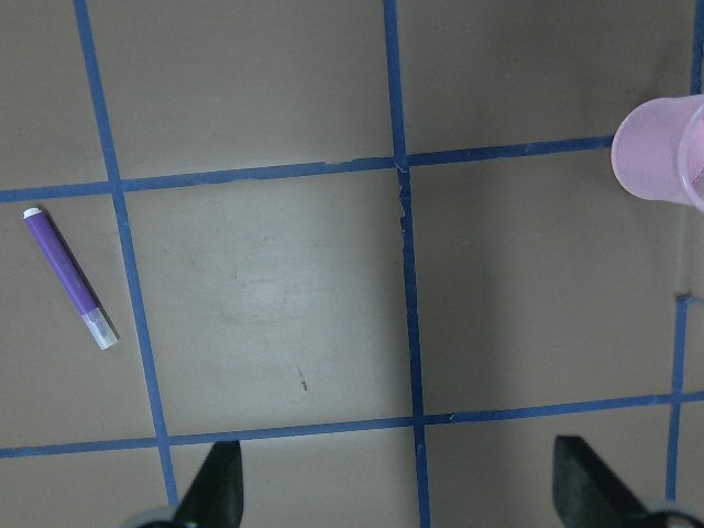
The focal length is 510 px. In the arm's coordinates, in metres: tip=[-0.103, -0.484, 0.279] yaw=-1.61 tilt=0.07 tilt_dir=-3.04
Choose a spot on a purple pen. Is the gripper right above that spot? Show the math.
Purple pen: pixel (37, 222)
Where the gripper would land: (367, 270)
Gap right in the image: about -0.275 m
Gap up in the image: about 0.048 m
Image right, in the arm's axes = (cos(yaw), sin(yaw)) = (cos(-1.61), sin(-1.61)) = (-0.039, -0.999)
Image up, in the arm's axes = (-sin(yaw), cos(yaw)) = (0.999, -0.039)
Move = gap right * image right + gap up * image up = -0.275 * (-0.039, -0.999) + 0.048 * (0.999, -0.039) = (0.059, 0.273) m
New position = tip + move = (-0.103, -0.484) + (0.059, 0.273) = (-0.044, -0.211) m
Length of the move = sqrt(0.059^2 + 0.273^2) = 0.279 m
Lined up (within 0.02 m)? 0.279 >= 0.02, so no
